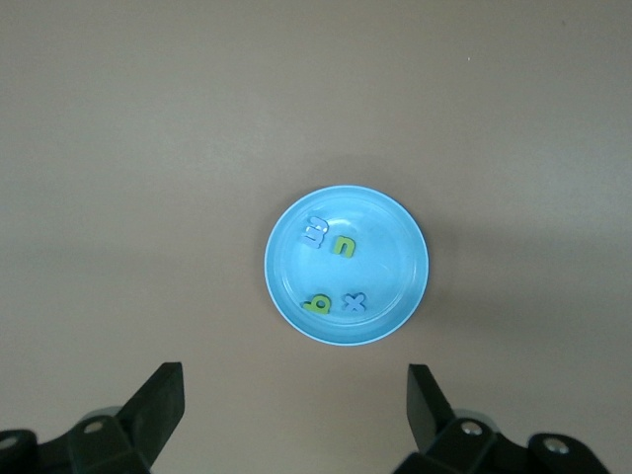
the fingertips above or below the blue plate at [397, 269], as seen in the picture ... below
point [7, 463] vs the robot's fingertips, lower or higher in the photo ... lower
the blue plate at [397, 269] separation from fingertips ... 13.3 in
